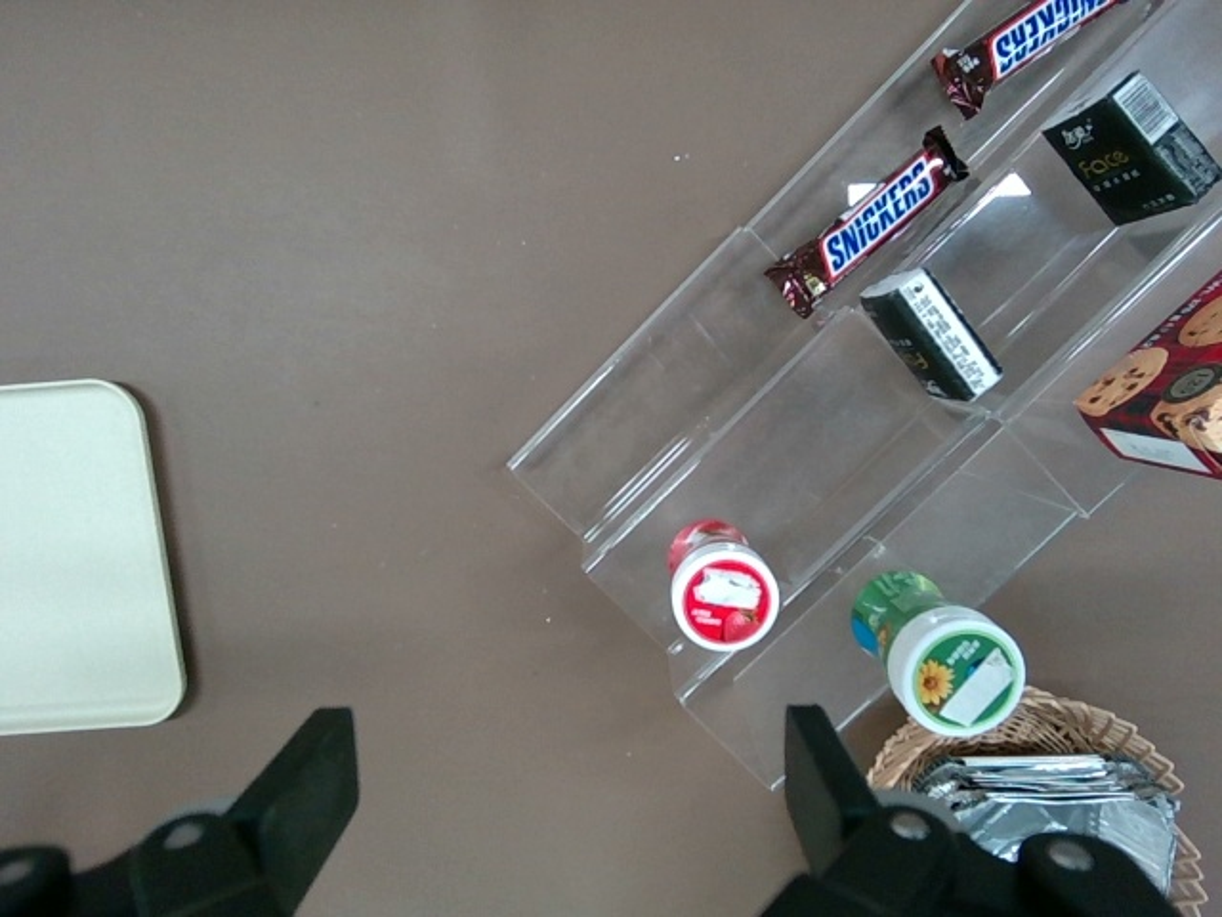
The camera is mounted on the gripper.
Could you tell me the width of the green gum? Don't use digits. five centimetres
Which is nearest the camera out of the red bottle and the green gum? the green gum
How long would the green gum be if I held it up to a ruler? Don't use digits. nine centimetres
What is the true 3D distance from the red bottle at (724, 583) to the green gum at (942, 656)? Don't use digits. eleven centimetres
